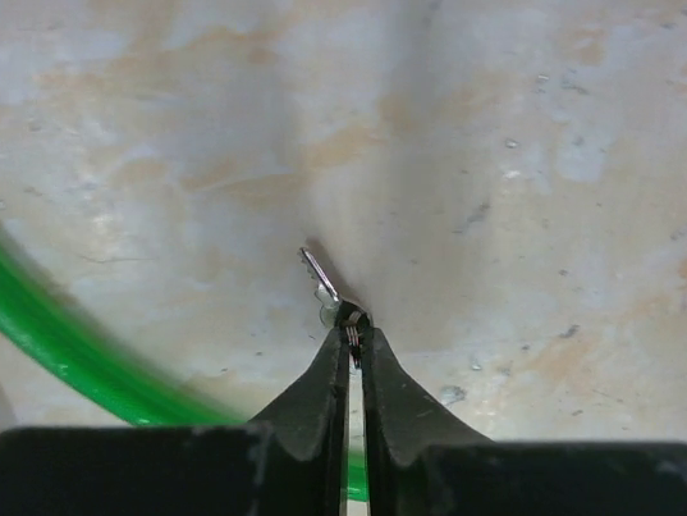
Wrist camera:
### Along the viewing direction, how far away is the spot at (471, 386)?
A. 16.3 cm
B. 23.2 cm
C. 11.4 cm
A

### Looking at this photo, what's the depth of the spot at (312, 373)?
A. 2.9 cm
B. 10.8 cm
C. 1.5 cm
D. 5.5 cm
B

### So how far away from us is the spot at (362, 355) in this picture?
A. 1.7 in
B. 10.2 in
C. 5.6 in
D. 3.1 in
C

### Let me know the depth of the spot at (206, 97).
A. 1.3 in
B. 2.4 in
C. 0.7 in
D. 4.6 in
D

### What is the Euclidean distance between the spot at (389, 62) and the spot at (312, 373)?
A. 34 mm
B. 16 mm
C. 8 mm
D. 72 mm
D

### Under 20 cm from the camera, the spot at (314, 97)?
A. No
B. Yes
B

